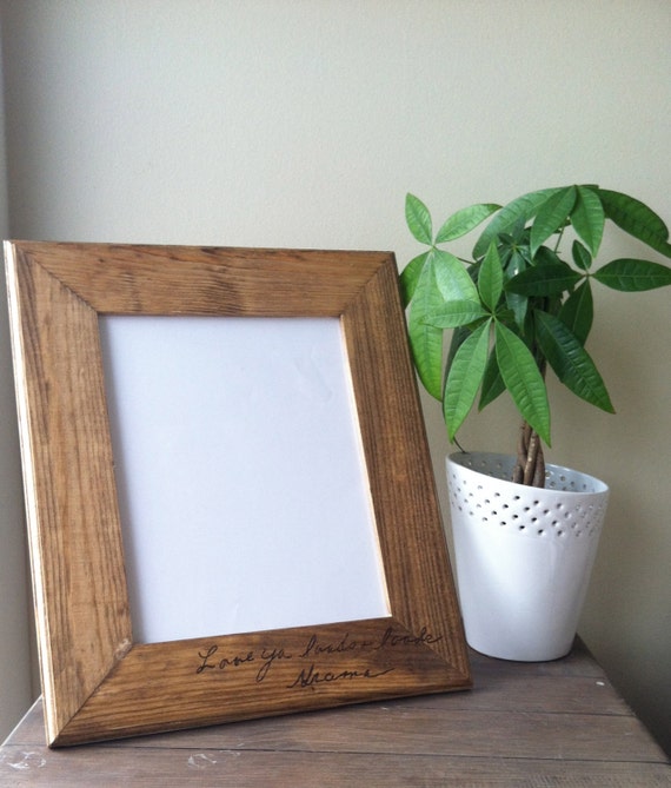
How wide do my fingers need to spread to hold the perforated white pot at pixel (523, 555) in mm? Digits only.

113

Give your best guess for how wide the plant stem at pixel (529, 458) is. Use mm. Digits only.

22

So how long's the green leaf at pixel (426, 332) in mm? Digits only.

110

How long is the pot rim at pixel (511, 461) physically in mm? Digits only.

141

What distance is the perforated white pot at pixel (523, 555) from the camera at in mm? Digits only.

901

So how far away from us is the wood burned handwriting at pixel (313, 657) in this picture in mm? Digits only.

831

distance from camera to the plant stem at pixel (529, 458) in mm? Digits only.

940

Could you estimate how far the green leaf at pixel (426, 332) is from the camera in mm? Digits only.

912

